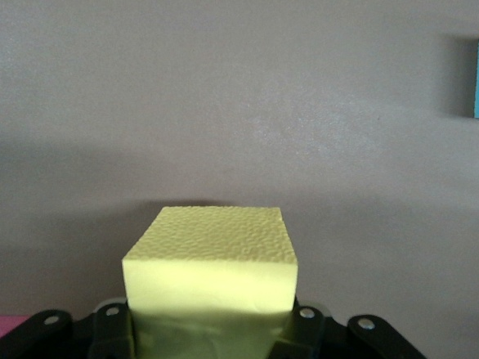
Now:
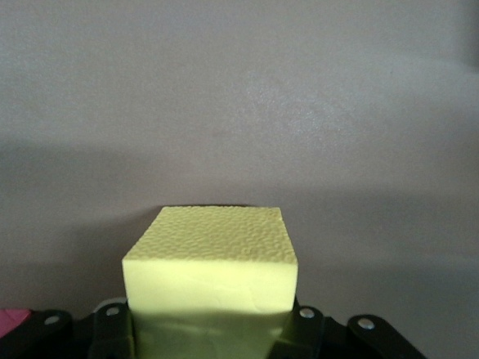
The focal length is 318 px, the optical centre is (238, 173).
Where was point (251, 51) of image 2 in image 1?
[259, 97]
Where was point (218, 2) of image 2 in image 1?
[233, 56]
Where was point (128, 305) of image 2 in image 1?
on the gripper
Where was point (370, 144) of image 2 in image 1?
[358, 177]
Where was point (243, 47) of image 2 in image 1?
[253, 93]
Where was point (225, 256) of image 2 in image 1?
moved
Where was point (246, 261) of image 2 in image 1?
moved
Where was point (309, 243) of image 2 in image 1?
[302, 260]
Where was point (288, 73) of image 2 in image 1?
[290, 116]
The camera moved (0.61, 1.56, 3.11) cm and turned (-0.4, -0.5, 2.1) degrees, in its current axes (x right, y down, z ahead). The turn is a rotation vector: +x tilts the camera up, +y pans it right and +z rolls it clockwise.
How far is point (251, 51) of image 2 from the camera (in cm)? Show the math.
Same point in image 1: (259, 97)
Lens distortion: small
Without the rotation = (259, 97) rotated by (0.4, 0.5, -2.1) degrees = (259, 94)
Parallax in y = 94 - 51 = 43 px
Pixels from centre = 94 - 173 = -79 px
Depth = (focal length * move down - pixels from centre * move ahead) / parallax = (318 * 1.56 - (-79) * 3.11) / 43 = (496.08 - (-245.69)) / 43 = 741.77 / 43 = 17.3 cm
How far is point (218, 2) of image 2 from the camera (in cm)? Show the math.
Same point in image 1: (233, 56)
Lens distortion: small
Without the rotation = (233, 56) rotated by (0.4, 0.5, -2.1) degrees = (231, 54)
Parallax in y = 54 - 2 = 52 px
Pixels from centre = 54 - 173 = -119 px
Depth = (focal length * move down - pixels from centre * move ahead) / parallax = (318 * 1.56 - (-119) * 3.11) / 52 = (496.08 - (-370.09)) / 52 = 866.17 / 52 = 16.7 cm
